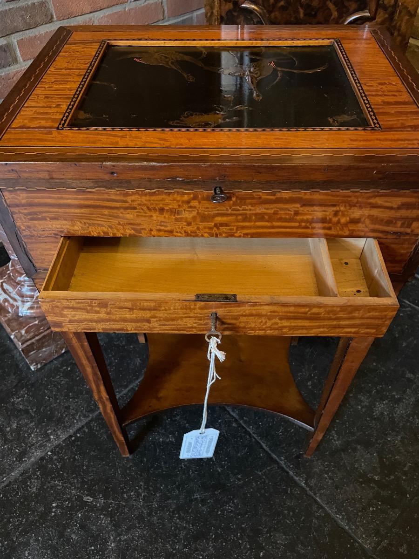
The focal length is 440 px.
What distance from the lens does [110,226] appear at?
28.3 inches

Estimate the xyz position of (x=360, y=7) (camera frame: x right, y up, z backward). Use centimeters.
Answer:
(37, 66, -106)

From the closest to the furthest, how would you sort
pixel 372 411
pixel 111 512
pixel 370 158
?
pixel 370 158 < pixel 111 512 < pixel 372 411

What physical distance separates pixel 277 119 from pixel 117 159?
0.90 feet

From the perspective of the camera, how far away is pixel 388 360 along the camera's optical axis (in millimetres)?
1188

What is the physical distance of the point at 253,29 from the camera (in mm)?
948

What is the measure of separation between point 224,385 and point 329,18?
94 cm

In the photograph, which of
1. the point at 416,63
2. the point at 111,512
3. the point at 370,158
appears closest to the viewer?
the point at 370,158

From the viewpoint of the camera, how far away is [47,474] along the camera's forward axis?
0.98 m

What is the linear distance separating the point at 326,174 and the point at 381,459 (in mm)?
710

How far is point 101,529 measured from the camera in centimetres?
90

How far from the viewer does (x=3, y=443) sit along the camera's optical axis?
1.04 metres

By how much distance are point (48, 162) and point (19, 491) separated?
0.74 meters

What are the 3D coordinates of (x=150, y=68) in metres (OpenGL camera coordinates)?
(-0.11, 0.41, -0.84)

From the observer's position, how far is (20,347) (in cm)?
114

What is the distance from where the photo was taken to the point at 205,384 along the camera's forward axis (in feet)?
3.32

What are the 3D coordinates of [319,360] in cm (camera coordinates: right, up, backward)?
(30, -22, -119)

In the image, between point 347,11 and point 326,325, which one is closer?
point 326,325

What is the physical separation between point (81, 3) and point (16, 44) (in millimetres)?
211

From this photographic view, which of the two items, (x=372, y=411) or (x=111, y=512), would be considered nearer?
(x=111, y=512)

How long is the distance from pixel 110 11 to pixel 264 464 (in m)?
1.26

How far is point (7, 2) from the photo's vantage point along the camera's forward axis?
1007 mm

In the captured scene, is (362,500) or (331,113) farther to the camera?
(362,500)
